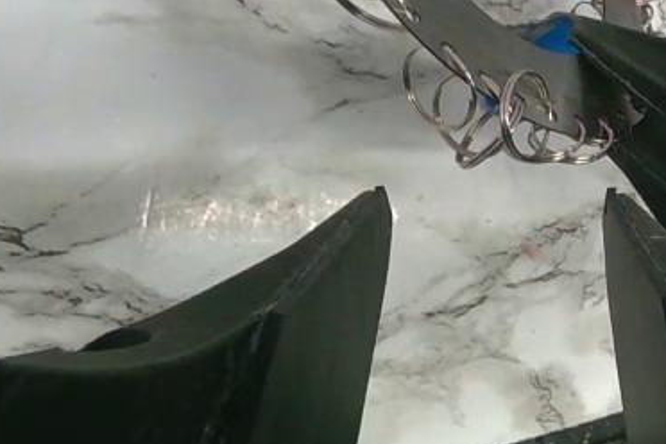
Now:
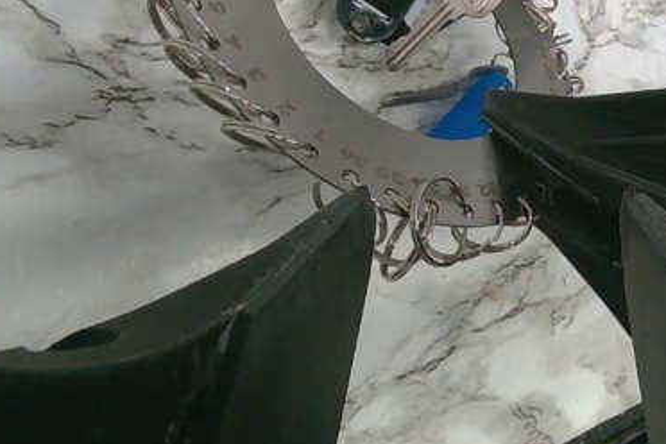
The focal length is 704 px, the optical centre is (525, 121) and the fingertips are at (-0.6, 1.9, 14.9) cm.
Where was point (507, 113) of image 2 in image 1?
[598, 37]
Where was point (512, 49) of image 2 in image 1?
out of view
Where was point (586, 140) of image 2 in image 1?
out of view
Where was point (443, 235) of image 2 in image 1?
[526, 132]
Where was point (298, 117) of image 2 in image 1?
out of view
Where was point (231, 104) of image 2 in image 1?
out of view
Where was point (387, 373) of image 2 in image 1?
[417, 306]
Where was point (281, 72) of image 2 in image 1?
out of view
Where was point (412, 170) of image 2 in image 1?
[504, 62]
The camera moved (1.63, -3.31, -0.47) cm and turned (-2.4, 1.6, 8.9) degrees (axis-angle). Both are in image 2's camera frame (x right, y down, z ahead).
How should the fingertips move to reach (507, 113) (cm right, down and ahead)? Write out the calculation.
Same point in image 1: (598, 37)
Lens distortion: small
Corrected for the turn = (598, 37) rotated by (2.4, -1.6, -8.9) degrees = (562, -2)
Parallax in y = -2 − 113 = -115 px
Pixels from centre = -2 − 121 = -123 px
Depth = (focal length × move down − pixels from centre × move ahead) ÷ parallax = (704 × (-3.31) − (-123) × (-0.47)) ÷ (-115) = (-2330.24 − 57.81) ÷ (-115) = -2388.05 ÷ (-115) = 20.8 cm
Right of the camera = (x − centre x) × depth ÷ focal length = (507 − 525) × 20.8 ÷ 704 = -0.5 cm
Down from the camera = (y − centre y) × depth ÷ focal length = (113 − 121) × 20.8 ÷ 704 = -0.2 cm
Offset = (right, down, depth) − fingertips = (-0.5, -0.2, 20.8) − (-0.6, 1.9, 14.9) = (0.1, -2.1, 5.9) cm
Is that point where the fingertips would close? no
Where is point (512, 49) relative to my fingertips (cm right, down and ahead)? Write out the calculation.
Same point in image 1: out of view, so can't triangulate
Depth by eye ≈ 25.0 cm
Right of the camera = (x − centre x) × depth ÷ focal length = (512 − 525) × 25.0 ÷ 704 = -0.5 cm
Down from the camera = (y − centre y) × depth ÷ focal length = (49 − 121) × 25.0 ÷ 704 = -2.6 cm
Offset = (right, down, depth) − fingertips = (-0.5, -2.6, 25.0) − (-0.6, 1.9, 14.9) = (0.1, -4.5, 10.1) cm
Is that point where the fingertips would close? no
